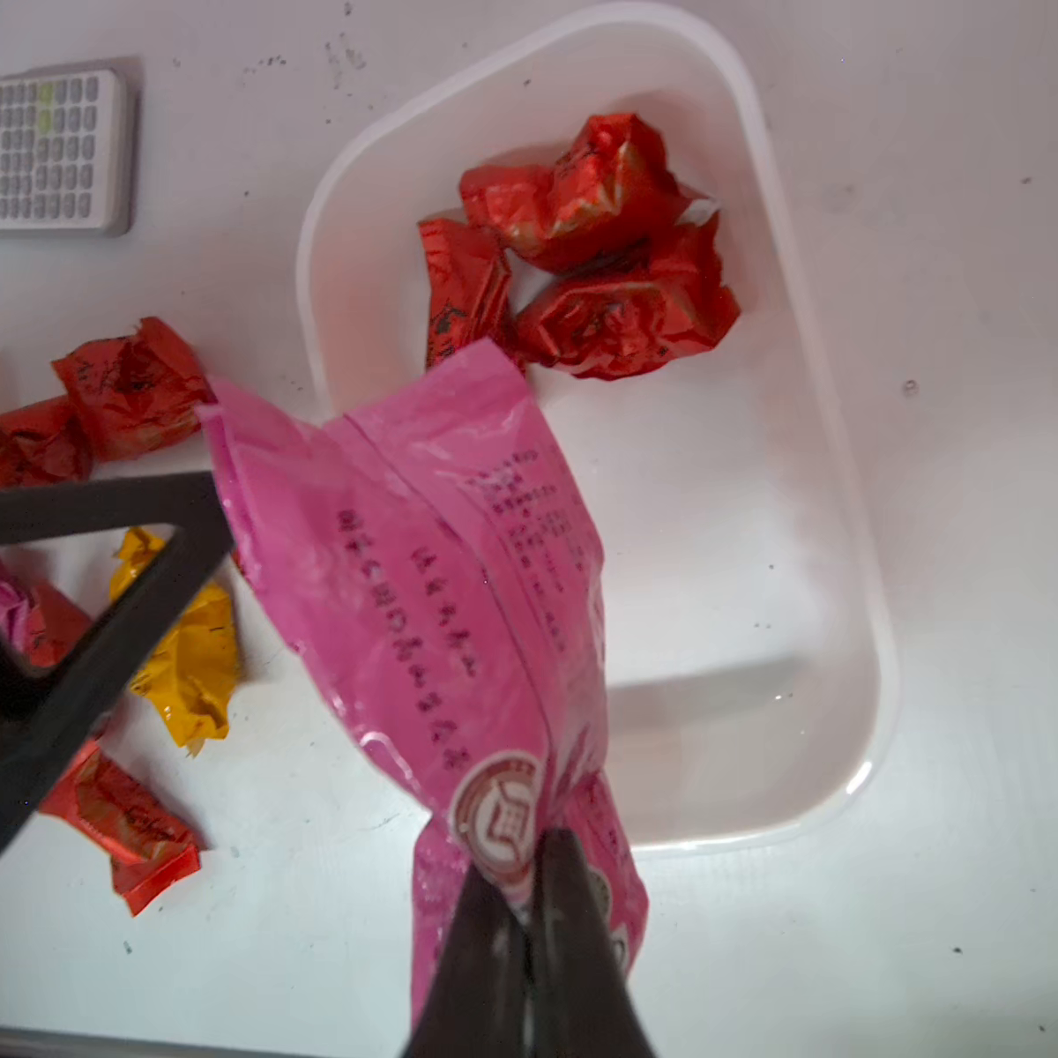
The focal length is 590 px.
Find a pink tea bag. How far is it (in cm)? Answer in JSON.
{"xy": [418, 541], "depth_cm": 8.8}
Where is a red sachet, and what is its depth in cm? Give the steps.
Position in the image: (570, 211)
Opposite edges: (496, 231), (665, 157)
Size in pixels = √((665 − 496)² + (231 − 157)²) = 184 px
True size ≈ 6.8 cm
Depth = focal length × true size ÷ size in pixels = 590 × 6.8 ÷ 184 = 21.8 cm
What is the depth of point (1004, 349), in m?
0.21
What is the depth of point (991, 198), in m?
0.21
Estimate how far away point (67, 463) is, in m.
0.32
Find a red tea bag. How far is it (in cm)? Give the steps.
Position in the image: (611, 321)
Opposite edges: (523, 352), (720, 277)
Size in pixels = √((720 − 523)² + (352 − 277)²) = 211 px
True size ≈ 8.1 cm
Depth = focal length × true size ÷ size in pixels = 590 × 8.1 ÷ 211 = 22.6 cm
